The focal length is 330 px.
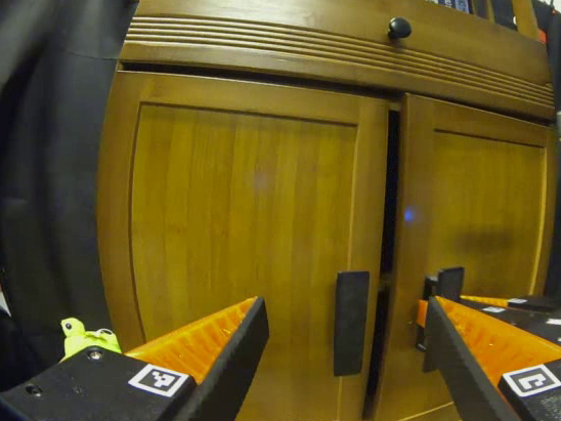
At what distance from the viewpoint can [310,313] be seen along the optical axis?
298mm

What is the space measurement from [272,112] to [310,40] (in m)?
0.089

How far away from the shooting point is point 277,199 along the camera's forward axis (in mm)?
282

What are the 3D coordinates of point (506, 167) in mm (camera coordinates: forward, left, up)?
(308, -257, 47)

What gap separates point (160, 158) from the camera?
26.3 centimetres

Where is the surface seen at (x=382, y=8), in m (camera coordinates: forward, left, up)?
(0.273, -0.100, 0.242)

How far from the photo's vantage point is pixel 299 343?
0.301m

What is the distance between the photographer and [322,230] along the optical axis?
0.954 ft

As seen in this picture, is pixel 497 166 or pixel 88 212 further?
pixel 88 212

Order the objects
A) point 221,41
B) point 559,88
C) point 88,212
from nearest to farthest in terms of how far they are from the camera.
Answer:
point 221,41
point 88,212
point 559,88

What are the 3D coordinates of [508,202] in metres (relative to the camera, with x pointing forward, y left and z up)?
(0.313, -0.260, 0.000)

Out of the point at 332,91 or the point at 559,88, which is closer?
the point at 332,91

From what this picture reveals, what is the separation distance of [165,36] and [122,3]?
21.03 inches

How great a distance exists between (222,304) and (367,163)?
0.198 metres

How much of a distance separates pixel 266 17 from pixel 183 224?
0.227 m

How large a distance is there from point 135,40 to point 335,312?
0.329 m

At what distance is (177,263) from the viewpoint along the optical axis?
0.908 ft

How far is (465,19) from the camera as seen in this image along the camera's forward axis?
0.932ft

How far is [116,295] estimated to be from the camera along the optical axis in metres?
0.269

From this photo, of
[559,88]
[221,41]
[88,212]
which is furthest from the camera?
[559,88]

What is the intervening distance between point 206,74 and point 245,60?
38mm

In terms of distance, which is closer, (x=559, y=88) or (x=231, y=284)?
(x=231, y=284)

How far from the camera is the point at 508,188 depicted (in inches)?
12.26
